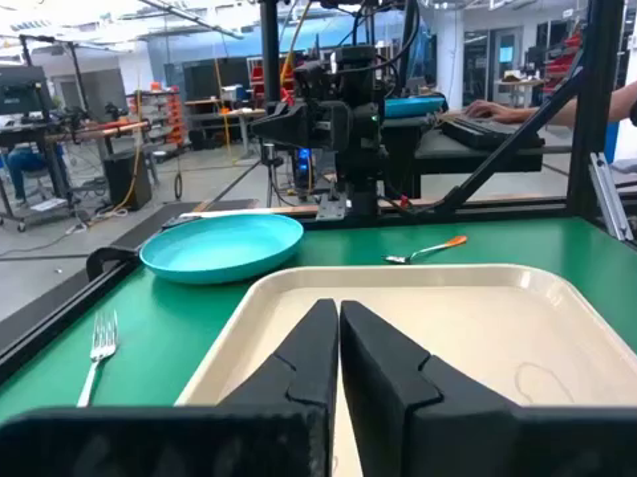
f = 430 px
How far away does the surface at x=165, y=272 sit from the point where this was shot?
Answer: approximately 59 cm
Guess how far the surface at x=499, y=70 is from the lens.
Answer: approximately 548 cm
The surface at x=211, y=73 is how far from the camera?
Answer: approximately 599 cm
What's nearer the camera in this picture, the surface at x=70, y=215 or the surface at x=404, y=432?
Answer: the surface at x=404, y=432
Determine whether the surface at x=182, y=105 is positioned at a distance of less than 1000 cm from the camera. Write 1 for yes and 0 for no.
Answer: 1
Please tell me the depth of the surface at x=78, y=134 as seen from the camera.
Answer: approximately 502 cm
